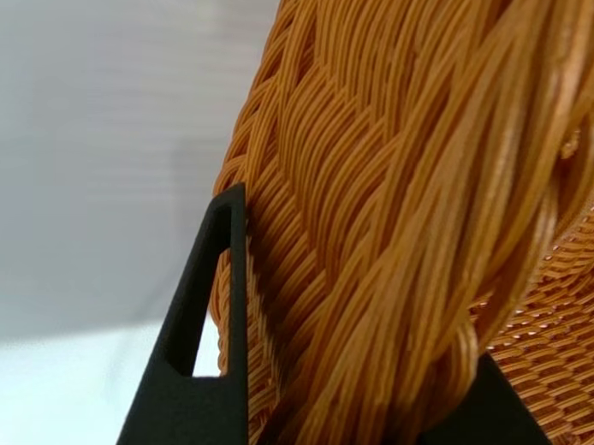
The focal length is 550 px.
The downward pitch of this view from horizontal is 40°.
